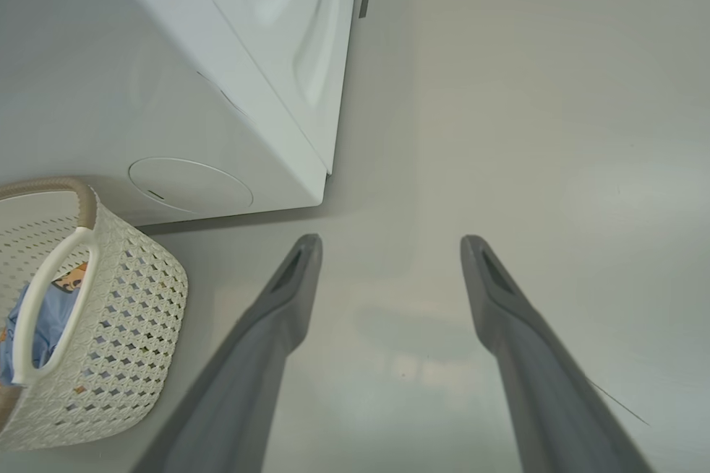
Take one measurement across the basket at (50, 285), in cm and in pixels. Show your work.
Physical size ≈ 23.1 cm
Opposite edges: (50, 178), (50, 446)
Apparent size = 446 − 178 = 268 px
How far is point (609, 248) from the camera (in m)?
0.30
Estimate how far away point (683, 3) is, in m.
0.41
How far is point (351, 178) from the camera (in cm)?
43.6
